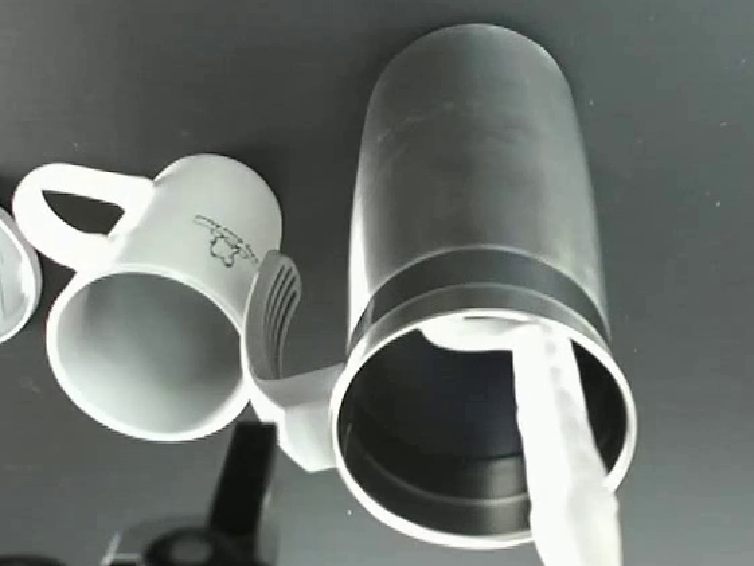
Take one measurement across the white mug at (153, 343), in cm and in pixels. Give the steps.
Actual size ≈ 12.3 cm
Endpoints: (144, 178), (159, 440)
Size in the image = √((159 - 144)² + (440 - 178)²) = 262 px
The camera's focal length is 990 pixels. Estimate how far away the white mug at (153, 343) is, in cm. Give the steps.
Depth = focal length · actual size / size in the image = 990 · 12.3 / 262 = 46.5 cm
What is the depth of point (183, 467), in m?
0.594
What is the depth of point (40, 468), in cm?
60.2
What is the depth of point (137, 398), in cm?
42.6
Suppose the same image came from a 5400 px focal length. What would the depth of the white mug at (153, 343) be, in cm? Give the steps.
Depth = focal length · actual size / size in the image = 5400 · 12.3 / 262 = 253.5 cm
